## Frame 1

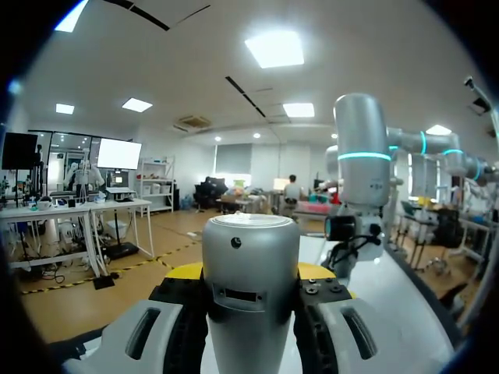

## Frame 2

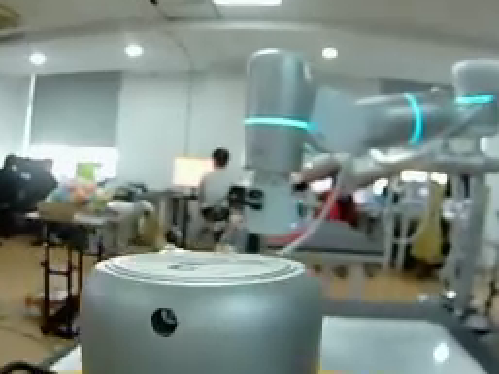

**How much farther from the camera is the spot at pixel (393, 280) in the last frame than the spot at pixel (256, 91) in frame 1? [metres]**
1.52 metres

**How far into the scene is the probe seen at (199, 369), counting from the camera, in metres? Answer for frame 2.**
0.07 metres

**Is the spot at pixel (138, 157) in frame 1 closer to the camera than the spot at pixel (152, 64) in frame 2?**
Yes

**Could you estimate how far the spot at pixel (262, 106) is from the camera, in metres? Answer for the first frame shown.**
3.11 metres

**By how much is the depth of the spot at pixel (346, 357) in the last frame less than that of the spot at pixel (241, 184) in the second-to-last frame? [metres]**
2.08 metres

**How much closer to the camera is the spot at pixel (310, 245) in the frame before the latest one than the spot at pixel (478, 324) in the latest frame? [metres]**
1.29 metres

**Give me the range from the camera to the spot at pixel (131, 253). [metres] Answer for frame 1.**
1.65 metres

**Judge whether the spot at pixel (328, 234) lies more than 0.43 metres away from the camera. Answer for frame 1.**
No

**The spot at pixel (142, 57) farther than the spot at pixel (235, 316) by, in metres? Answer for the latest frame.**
4.76 metres

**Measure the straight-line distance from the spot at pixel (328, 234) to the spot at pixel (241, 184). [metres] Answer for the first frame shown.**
2.43 metres

